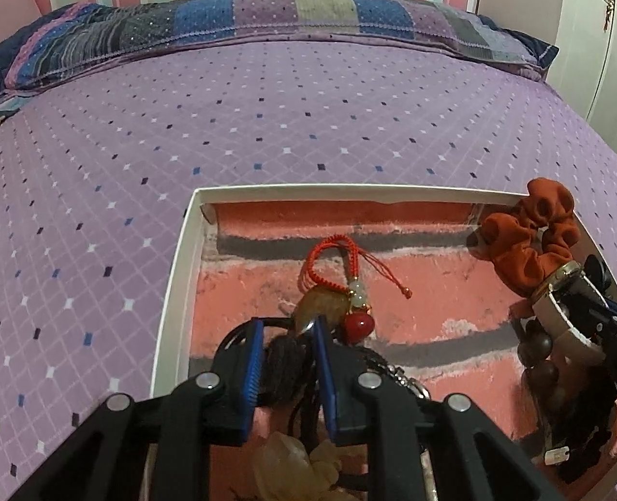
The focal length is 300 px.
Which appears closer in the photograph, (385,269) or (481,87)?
(385,269)

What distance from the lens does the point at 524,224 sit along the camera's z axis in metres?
0.19

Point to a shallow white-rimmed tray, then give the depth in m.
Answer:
(177, 278), 0.138 m

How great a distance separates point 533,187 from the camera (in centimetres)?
17.8

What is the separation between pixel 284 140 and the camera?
277 millimetres

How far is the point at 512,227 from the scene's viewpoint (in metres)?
0.17

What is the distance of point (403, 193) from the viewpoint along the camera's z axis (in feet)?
0.64

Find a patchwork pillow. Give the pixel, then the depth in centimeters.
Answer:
(238,26), 58.5 centimeters

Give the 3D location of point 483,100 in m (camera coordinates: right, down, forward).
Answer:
(0.338, -0.279, 0.440)

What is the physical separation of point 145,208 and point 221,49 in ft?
1.92

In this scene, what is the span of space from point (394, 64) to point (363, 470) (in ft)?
2.17

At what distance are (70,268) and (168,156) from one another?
14.5 cm

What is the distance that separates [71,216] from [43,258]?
1.95 inches

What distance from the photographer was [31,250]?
0.18 m

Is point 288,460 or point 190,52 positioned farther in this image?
point 190,52

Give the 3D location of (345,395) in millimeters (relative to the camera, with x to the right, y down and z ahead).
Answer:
(11, 40, 75)

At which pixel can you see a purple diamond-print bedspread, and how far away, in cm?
(93,200), 21.8 cm

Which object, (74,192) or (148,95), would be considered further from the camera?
(148,95)

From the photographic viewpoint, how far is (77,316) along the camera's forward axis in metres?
0.15

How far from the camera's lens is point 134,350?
5.50 inches

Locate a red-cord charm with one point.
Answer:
[346, 287]
